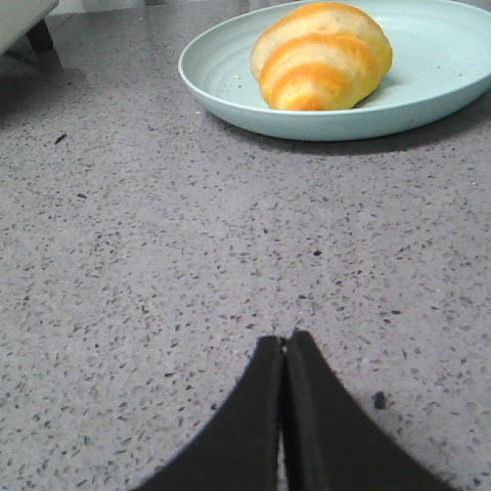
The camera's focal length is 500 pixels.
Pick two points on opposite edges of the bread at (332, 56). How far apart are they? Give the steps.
True span ≈ 8.2 cm
Edges: (251, 56), (392, 56)
Span in the image = 392 − 251 = 141 px
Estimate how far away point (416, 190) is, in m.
0.228
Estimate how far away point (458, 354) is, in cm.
15.8
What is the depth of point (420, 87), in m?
0.301
